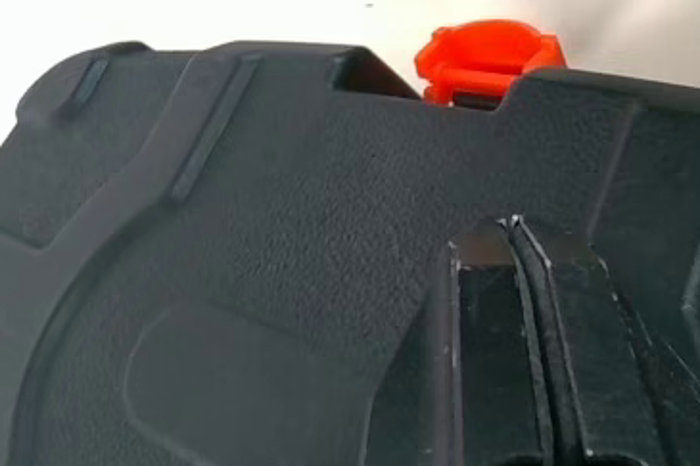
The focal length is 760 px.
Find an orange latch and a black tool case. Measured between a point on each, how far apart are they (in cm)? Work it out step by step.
Orange latch: pixel (468, 60), depth ≈ 15.2 cm
Black tool case: pixel (284, 357), depth ≈ 11.7 cm
Offset across the image ≈ 6.0 cm
Depth offset = 15.2 - 11.7 = 3.5 cm
Straight-line distance = √(offset across the image² + depth offset²) = √(6.0² + 3.5²) = 6.9 cm
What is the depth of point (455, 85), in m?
0.148
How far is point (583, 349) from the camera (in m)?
0.068
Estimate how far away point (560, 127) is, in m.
0.121
